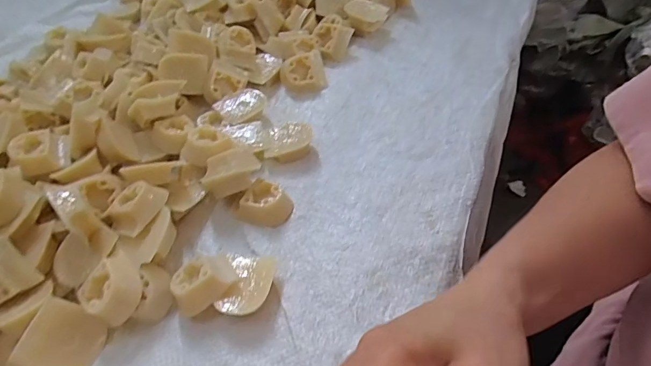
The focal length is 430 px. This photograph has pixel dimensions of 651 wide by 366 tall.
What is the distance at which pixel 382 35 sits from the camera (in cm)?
51.7

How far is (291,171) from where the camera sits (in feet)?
1.230

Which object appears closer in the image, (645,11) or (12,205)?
(12,205)

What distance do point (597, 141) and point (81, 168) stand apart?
1.278 meters

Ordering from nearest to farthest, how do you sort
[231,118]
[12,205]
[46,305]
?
[46,305] < [12,205] < [231,118]

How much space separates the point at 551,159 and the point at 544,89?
22.6 cm

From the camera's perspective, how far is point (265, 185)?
34.8 centimetres

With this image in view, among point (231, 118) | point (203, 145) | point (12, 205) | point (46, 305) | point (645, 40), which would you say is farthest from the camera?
point (645, 40)

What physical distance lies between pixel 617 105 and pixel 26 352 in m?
0.398

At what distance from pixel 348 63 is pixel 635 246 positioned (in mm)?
324

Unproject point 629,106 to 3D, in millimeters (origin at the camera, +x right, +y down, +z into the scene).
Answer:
(192, -48, 269)

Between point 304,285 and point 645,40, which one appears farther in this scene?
point 645,40

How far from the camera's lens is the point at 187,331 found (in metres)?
0.286

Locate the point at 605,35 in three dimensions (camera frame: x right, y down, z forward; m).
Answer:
(0.782, -0.413, 1.188)

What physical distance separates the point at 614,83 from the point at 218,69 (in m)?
1.295

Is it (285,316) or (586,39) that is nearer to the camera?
(285,316)

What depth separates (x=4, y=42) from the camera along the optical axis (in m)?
0.549

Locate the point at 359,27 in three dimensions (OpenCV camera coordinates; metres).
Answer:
(0.040, -0.184, 0.503)

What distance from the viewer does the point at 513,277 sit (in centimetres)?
21.3

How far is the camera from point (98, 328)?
0.280 meters

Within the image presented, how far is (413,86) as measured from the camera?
1.469ft

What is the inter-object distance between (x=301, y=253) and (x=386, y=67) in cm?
24.9

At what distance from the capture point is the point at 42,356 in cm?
25.7
